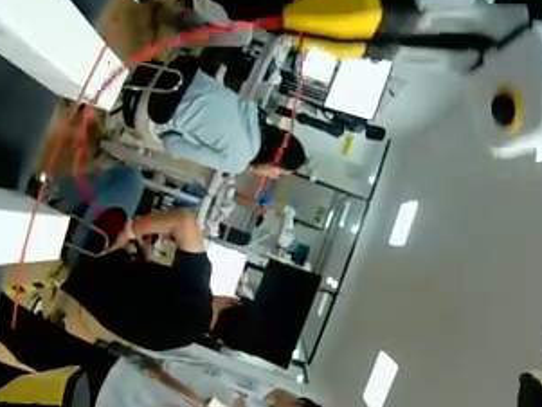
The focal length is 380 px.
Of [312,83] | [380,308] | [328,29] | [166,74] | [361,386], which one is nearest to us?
[328,29]

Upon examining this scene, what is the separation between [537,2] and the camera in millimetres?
166

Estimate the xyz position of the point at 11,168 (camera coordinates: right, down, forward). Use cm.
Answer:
(-36.5, -5.1, 44.1)

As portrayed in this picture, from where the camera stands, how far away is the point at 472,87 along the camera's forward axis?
213 mm

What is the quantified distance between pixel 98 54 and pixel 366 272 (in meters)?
5.43

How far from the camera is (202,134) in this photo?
1.45 metres

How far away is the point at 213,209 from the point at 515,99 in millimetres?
1843

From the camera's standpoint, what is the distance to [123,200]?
1.50 m

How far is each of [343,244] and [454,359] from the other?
339.8cm

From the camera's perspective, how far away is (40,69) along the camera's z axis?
1.169 ft

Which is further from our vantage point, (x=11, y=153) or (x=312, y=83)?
(x=312, y=83)

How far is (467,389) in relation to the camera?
2.02 m

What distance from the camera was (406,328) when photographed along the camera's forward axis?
337.5cm

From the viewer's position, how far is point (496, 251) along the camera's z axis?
239.1 centimetres

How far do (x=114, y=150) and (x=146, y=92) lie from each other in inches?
31.24

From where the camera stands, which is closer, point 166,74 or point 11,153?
point 11,153

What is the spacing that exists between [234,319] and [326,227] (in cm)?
434.8

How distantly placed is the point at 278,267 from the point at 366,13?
2.19m

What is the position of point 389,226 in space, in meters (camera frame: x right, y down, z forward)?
(1.683, 0.317, 5.202)

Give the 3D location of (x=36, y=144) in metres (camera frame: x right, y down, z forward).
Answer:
(-0.350, -0.088, 0.483)

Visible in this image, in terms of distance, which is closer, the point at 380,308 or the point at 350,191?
the point at 380,308

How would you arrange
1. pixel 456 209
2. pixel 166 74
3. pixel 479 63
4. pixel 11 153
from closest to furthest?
pixel 479 63, pixel 11 153, pixel 166 74, pixel 456 209

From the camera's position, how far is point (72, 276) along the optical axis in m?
1.36
